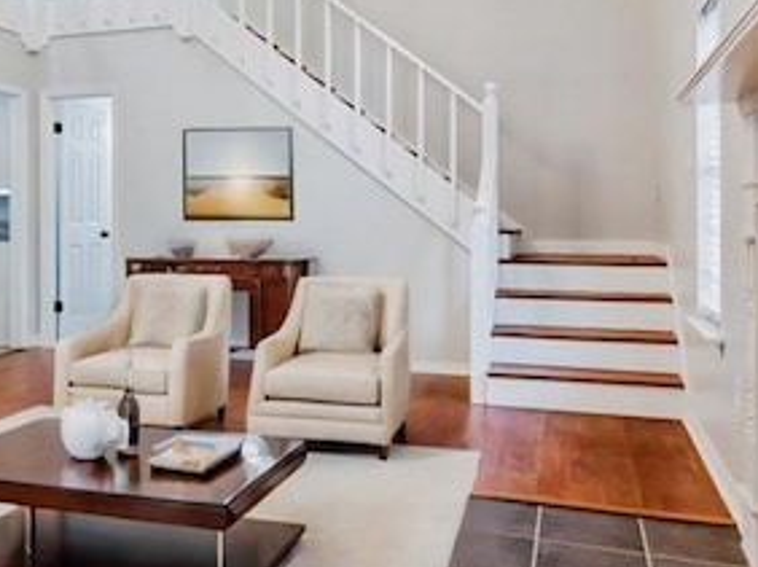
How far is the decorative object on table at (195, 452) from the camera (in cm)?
264.6
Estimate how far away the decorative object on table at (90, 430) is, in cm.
267.4
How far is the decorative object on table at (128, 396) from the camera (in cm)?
283.4
